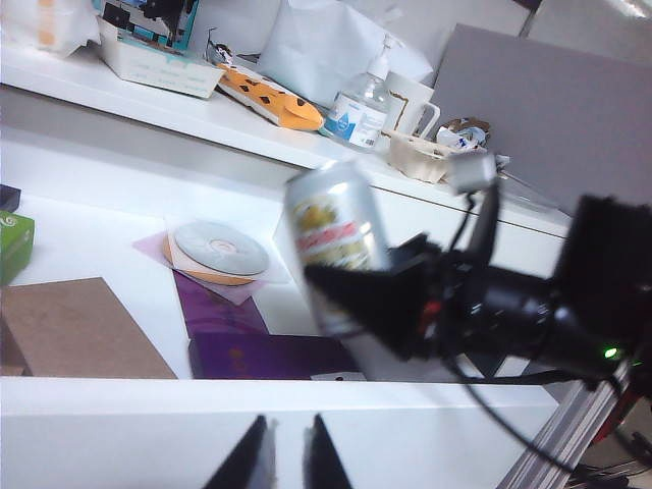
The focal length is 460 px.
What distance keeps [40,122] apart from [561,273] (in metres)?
0.506

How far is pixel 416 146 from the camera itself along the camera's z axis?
2.154ft

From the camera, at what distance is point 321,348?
0.441 meters

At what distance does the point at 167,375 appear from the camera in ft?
1.054

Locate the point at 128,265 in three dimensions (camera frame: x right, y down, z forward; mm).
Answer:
(-211, 20, 477)

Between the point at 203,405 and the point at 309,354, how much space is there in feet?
0.800

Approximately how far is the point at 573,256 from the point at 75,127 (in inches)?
19.18

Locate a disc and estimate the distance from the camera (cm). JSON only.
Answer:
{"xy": [215, 248], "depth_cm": 57.1}

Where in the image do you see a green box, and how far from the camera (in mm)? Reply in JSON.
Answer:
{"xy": [11, 246], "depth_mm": 363}

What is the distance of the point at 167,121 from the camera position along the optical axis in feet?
1.577

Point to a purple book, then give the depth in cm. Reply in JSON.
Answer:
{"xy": [265, 358], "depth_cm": 39.5}

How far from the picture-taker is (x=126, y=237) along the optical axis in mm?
520

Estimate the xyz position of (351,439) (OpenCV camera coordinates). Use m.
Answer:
(0.009, 0.098, 0.233)

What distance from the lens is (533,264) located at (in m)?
0.828

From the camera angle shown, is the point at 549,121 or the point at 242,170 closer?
the point at 242,170

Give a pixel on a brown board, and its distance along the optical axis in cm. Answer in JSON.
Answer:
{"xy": [76, 332], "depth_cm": 32.4}

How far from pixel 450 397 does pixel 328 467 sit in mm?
199

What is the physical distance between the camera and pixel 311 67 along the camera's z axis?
0.790m

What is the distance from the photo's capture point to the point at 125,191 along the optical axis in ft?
1.790

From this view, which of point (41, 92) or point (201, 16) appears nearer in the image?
point (41, 92)
